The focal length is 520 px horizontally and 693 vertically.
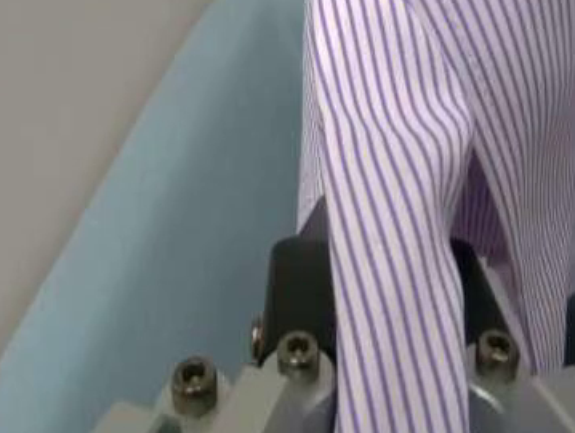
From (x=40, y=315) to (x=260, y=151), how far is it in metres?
0.346

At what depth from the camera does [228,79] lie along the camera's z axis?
0.744 metres

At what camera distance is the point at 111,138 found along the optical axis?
684mm

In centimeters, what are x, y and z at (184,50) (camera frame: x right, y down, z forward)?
(-15.0, -18.2, 77.6)

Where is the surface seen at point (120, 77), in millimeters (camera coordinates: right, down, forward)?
(-220, -137, 705)

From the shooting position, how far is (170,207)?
635mm

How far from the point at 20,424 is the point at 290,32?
560 millimetres

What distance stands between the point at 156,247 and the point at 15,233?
0.145 meters

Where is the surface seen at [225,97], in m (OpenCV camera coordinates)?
(-0.086, -0.124, 0.733)

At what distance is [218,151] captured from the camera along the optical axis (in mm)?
704

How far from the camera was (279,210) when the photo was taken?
0.789 meters

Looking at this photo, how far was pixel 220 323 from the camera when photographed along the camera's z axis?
0.672 m

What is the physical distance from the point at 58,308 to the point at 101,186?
0.140 m

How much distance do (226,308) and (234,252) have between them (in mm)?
58

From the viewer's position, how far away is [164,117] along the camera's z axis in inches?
27.28

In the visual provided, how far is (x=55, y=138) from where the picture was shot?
2.008ft

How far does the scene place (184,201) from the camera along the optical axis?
2.133ft

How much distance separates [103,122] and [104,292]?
0.634ft
